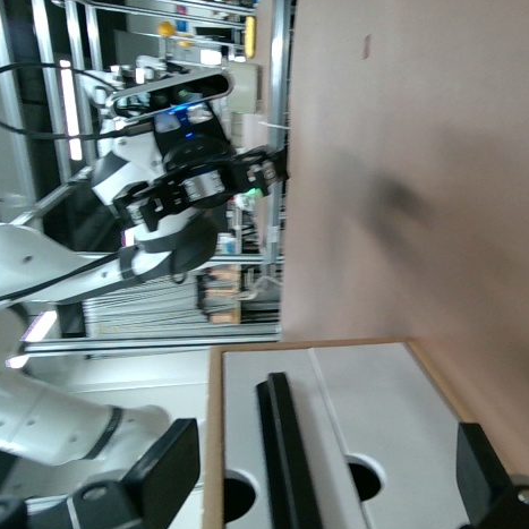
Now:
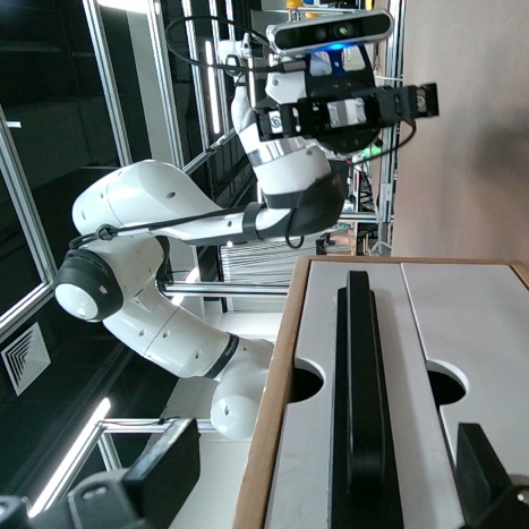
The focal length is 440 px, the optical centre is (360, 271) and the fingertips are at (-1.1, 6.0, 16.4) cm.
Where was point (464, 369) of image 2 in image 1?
[379, 460]
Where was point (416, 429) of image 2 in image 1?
out of view
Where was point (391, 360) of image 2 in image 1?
[315, 459]
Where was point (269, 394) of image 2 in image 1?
[207, 516]
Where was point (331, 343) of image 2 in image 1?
[258, 448]
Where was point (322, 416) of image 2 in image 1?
out of view
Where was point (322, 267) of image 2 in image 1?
[236, 360]
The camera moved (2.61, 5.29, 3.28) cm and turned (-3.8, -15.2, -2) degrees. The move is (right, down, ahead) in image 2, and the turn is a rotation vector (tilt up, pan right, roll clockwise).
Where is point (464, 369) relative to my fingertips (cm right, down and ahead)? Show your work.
Match in image 1: (379, 460)
Lens distortion: small
Without the rotation = (379, 460) rotated by (3.8, 15.2, 2) degrees = (492, 437)
Disparity in y = 437 - 369 = 68 px
Pixels from centre = 437 - 271 = 166 px
Depth = (focal length * move down - pixels from centre * move ahead) / disparity = (440 * 5.29 - 166 * 3.28) / 68 = (2327.6 - 544.48) / 68 = 1783.12 / 68 = 26.2 cm
Right of the camera = (x - centre x) * depth / focal length = (464 - 360) * 26.2 / 440 = 6.2 cm
Down from the camera = (y - centre y) * depth / focal length = (369 - 271) * 26.2 / 440 = 5.8 cm
From the fingertips = (right, down, depth) - fingertips = (6.2, 5.8, 26.2) - (-1.1, 6.0, 16.4) = (7.3, -0.2, 9.8) cm
Would the fingertips close on that exact spot? no
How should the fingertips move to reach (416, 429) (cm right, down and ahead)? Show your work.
Match in image 1: out of view, so can't triangulate
Depth ~ 21.8 cm
Right of the camera = (x - centre x) * depth / focal length = (416 - 360) * 21.8 / 440 = 2.8 cm
Down from the camera = (y - centre y) * depth / focal length = (429 - 271) * 21.8 / 440 = 7.8 cm
From the fingertips = (right, down, depth) - fingertips = (2.8, 7.8, 21.8) - (-1.1, 6.0, 16.4) = (3.9, 1.8, 5.4) cm
Would the fingertips close on that exact spot? no
